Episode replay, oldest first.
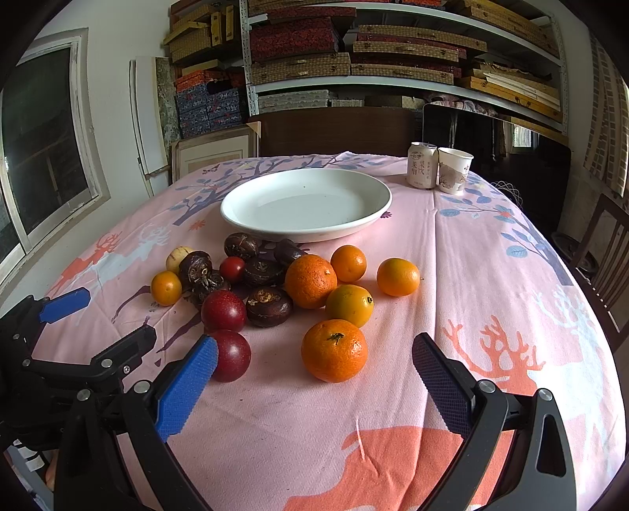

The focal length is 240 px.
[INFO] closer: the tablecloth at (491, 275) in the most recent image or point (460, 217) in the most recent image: tablecloth at (491, 275) in the most recent image
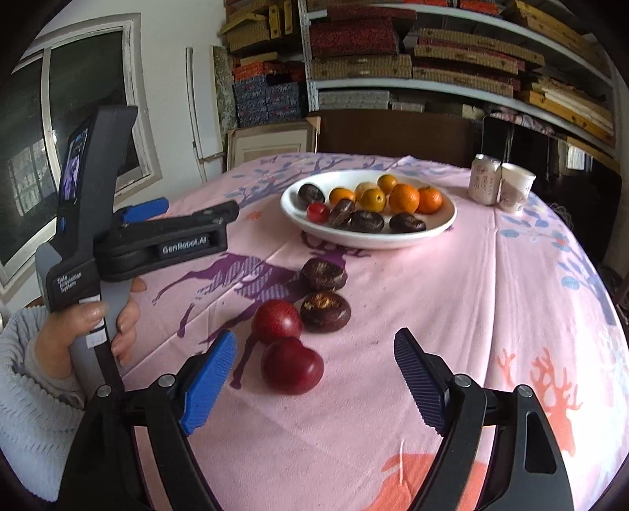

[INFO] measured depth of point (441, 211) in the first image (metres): 0.349
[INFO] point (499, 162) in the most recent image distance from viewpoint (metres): 0.334
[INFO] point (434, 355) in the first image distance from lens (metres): 0.087
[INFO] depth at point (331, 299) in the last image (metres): 0.198
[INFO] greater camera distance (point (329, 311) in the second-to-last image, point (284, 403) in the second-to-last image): point (329, 311) in the second-to-last image
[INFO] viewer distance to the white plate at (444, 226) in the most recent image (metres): 0.250
